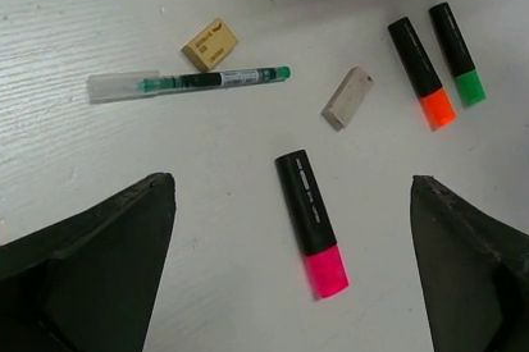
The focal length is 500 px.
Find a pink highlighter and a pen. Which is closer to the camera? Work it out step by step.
Pink highlighter: pixel (305, 201), depth ≈ 35.7 cm
Pen: pixel (119, 86), depth ≈ 29.9 cm
Compare the depths: 29.9 < 35.7
Closer to the camera: pen
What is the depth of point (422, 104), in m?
0.47
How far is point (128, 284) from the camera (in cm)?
11.3
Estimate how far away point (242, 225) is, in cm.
33.8
